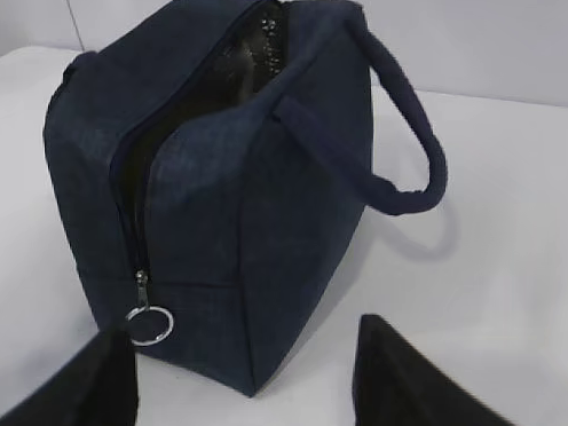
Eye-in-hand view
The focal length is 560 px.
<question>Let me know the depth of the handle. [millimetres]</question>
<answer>Roughly 271 millimetres</answer>
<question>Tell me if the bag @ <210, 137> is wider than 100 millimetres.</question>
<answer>Yes</answer>
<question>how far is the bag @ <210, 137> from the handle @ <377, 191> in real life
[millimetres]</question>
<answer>Roughly 84 millimetres</answer>
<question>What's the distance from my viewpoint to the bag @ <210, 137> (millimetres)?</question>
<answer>Roughly 261 millimetres</answer>
